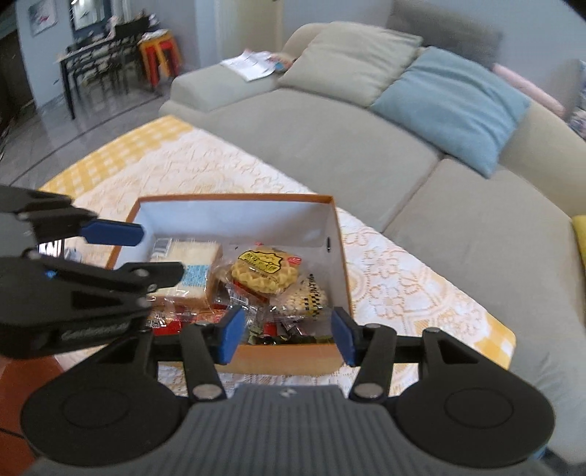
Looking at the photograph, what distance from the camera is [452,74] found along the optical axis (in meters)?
0.66

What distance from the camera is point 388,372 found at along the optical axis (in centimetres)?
6.4

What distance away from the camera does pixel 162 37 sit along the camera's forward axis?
175.9cm

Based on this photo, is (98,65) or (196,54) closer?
(196,54)

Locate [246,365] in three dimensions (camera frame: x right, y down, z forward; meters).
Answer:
(-0.049, 0.135, 0.287)

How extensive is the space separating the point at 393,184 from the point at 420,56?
0.61m

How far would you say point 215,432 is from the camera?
4.2cm

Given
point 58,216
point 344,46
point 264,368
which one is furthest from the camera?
point 344,46

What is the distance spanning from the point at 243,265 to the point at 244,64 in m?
1.03

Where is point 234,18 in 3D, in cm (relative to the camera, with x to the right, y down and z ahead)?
(-51.9, -216.3, 188.6)

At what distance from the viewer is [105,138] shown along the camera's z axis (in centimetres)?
162.3

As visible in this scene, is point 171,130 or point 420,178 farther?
point 171,130

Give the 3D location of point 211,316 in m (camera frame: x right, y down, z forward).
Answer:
(-0.100, 0.089, 0.332)

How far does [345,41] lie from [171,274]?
1.09 meters

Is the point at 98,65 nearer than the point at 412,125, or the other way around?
the point at 412,125

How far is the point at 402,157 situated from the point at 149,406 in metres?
0.74

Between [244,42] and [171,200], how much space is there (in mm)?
2693

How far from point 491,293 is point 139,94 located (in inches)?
122.85

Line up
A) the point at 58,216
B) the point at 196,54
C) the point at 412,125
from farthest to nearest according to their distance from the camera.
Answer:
the point at 196,54
the point at 412,125
the point at 58,216

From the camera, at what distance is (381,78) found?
78.2 cm

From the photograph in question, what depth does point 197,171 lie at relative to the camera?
591mm

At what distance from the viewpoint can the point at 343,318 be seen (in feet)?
0.37

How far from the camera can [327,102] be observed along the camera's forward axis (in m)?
0.84
